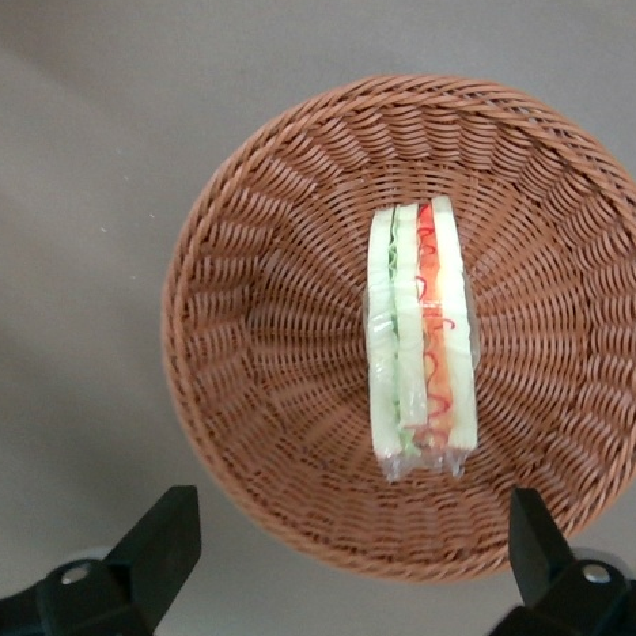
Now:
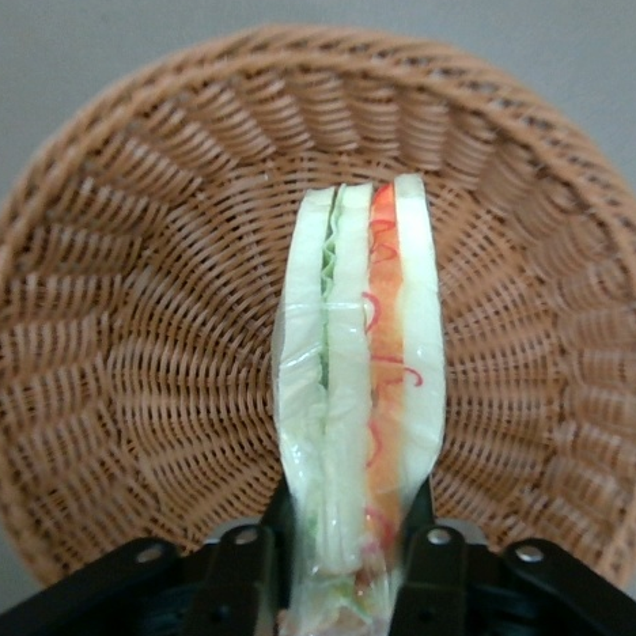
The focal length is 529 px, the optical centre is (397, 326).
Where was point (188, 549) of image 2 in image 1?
[308, 461]
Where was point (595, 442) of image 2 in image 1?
[615, 368]
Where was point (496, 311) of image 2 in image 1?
[536, 272]
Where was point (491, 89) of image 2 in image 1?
[527, 111]
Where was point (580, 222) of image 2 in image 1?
[596, 201]
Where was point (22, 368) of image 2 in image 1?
[198, 325]
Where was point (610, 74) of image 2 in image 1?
[619, 88]
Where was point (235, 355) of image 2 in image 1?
[343, 312]
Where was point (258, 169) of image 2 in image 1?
[356, 175]
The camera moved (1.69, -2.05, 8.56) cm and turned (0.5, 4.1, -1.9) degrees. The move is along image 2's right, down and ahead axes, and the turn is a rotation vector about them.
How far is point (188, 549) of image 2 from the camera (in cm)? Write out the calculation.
Match in image 1: (308, 461)
Lens distortion: small
Corrected for the turn = (308, 461) rotated by (-0.5, -4.1, 1.9) degrees = (264, 464)
Parallax in y = 464 − 549 = -85 px
Pixels from centre = 464 − 326 = 138 px
Depth = (focal length × move down − pixels from centre × move ahead) / parallax = (529 × (-2.05) − 138 × 8.56) / (-85) = (-1084.45 − 1181.28) / (-85) = -2265.73 / (-85) = 26.7 cm
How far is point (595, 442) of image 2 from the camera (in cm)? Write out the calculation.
Match in image 1: (615, 368)
Lens distortion: small
Corrected for the turn = (615, 368) rotated by (-0.5, -4.1, 1.9) degrees = (571, 378)
Parallax in y = 378 − 442 = -64 px
Pixels from centre = 378 − 326 = 52 px
Depth = (focal length × move down − pixels from centre × move ahead) / parallax = (529 × (-2.05) − 52 × 8.56) / (-64) = (-1084.45 − 445.12) / (-64) = -1529.57 / (-64) = 23.9 cm
